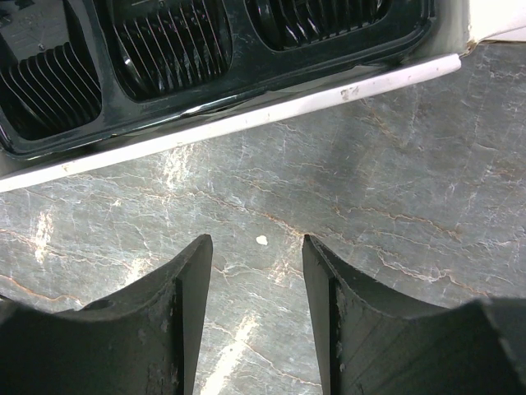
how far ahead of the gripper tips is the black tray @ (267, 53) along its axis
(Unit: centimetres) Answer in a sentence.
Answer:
The gripper's remaining advance to be level with the black tray @ (267, 53) is 3.9 cm.
